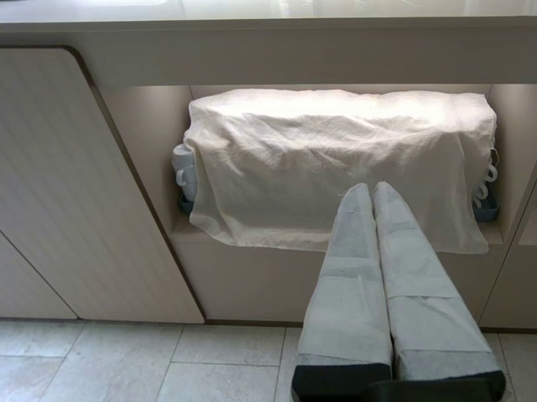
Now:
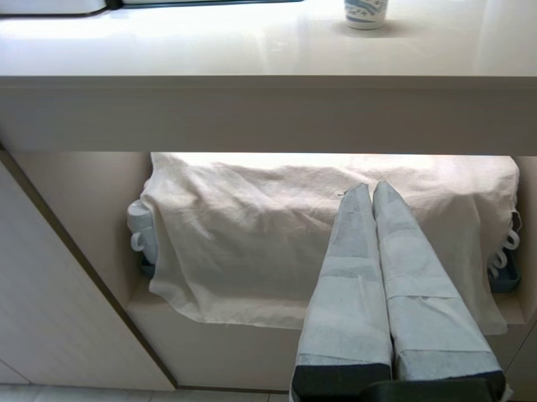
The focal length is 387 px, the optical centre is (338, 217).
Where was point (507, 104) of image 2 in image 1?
[476, 39]
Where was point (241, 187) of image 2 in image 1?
[266, 133]
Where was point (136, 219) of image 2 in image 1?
[180, 158]
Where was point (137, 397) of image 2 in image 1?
[170, 330]
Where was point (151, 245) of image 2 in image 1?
[191, 182]
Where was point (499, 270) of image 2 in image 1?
[481, 201]
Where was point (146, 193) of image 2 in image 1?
[188, 138]
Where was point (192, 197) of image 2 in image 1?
[226, 141]
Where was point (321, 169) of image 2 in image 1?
[333, 118]
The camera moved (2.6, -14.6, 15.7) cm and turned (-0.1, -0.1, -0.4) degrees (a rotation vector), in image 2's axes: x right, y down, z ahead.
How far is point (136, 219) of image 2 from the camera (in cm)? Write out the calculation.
Same point in image 1: (180, 158)
Lens distortion: small
Without the rotation = (180, 158) rotated by (0.1, 0.1, 0.4) degrees = (181, 156)
Shift in y = 156 - 219 = -63 px
Pixels from centre = 156 - 217 = -61 px
Depth = (focal length · move down - pixels from centre · move ahead) / shift = (387 · (-14.6) - (-61) · 15.7) / (-63) = (-5650.2 - (-957.7)) / (-63) = -4692.5 / (-63) = 74.5 cm
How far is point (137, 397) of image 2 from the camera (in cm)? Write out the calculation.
Same point in image 1: (170, 330)
Lens distortion: small
Without the rotation = (170, 330) rotated by (0.1, 0.1, 0.4) degrees = (170, 328)
Shift in y = 328 - 397 = -69 px
Pixels from centre = 328 - 217 = 111 px
Depth = (focal length · move down - pixels from centre · move ahead) / shift = (387 · (-14.6) - 111 · 15.7) / (-69) = (-5650.2 - 1742.7) / (-69) = -7392.9 / (-69) = 107.1 cm
